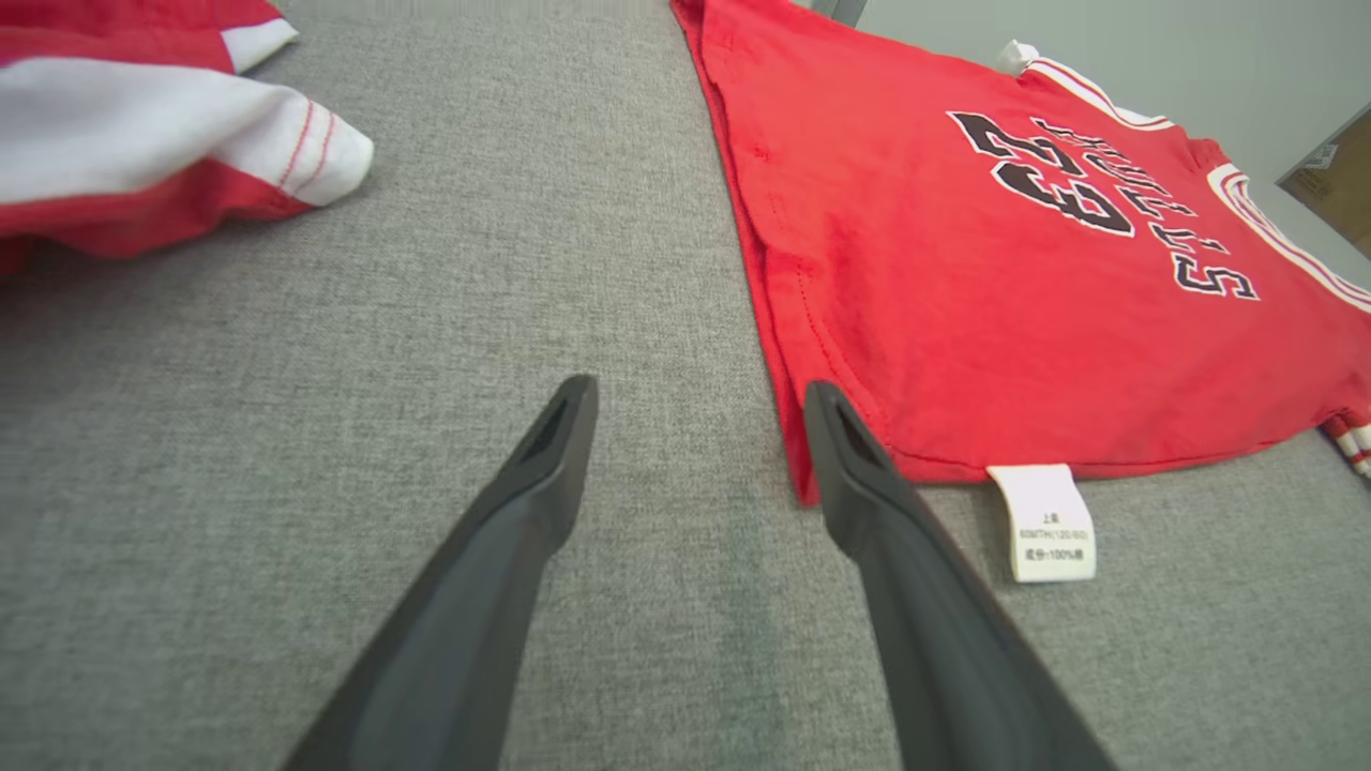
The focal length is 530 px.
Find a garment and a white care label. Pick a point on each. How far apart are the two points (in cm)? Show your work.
Garment: pixel (1025, 271), depth: about 19.7 cm
White care label: pixel (1050, 515), depth: about 12.8 cm
Offset across the image: about 8.4 cm
Depth offset = 19.7 - 12.8 = 6.9 cm
Distance = sqrt(offset across the image^2 + depth offset^2) = sqrt(8.4^2 + 6.9^2) = 10.9 cm
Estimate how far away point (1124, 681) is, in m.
0.124
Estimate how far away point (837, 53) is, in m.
0.287
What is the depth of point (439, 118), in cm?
16.8
